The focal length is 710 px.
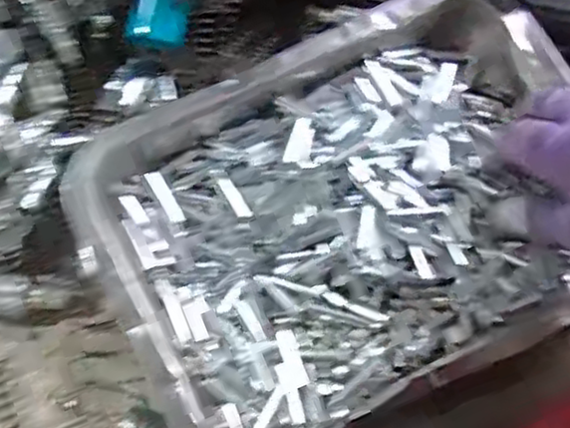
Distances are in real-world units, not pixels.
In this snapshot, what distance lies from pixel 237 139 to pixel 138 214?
62 millimetres

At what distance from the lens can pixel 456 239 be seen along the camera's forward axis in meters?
0.352

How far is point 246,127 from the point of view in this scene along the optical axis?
359 millimetres

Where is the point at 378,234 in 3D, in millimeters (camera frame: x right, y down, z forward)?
(44, 10, 345)

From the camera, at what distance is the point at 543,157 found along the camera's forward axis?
0.315 meters

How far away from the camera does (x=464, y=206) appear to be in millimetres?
359

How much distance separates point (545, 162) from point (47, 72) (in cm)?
26.9

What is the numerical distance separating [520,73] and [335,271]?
0.151m

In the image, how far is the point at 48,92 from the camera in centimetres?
39.7

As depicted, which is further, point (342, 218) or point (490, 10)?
point (490, 10)

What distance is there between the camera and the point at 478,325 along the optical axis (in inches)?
13.41

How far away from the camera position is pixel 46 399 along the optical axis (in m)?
0.337

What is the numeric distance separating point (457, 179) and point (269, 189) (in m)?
0.096

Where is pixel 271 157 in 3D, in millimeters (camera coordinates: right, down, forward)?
(-7, -28, 356)

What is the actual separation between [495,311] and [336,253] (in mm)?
80

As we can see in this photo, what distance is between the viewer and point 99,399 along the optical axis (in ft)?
1.108

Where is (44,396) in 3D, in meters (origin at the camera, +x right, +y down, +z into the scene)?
(-0.115, 0.087, 0.337)

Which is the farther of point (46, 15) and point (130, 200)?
point (46, 15)

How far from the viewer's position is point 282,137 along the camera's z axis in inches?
14.16

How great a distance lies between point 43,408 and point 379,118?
0.219 meters
